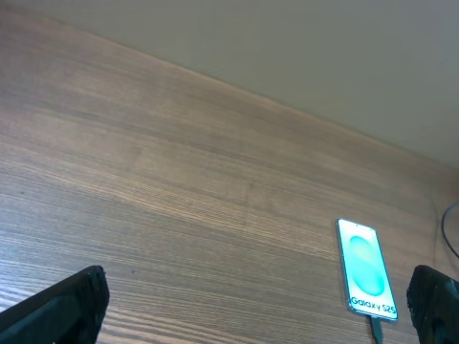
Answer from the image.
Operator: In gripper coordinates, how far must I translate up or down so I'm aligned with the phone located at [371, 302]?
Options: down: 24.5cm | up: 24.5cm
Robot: down: 24.5cm
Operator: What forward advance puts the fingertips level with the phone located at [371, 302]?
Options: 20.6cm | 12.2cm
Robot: 20.6cm
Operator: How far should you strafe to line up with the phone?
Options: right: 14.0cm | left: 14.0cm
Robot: right: 14.0cm
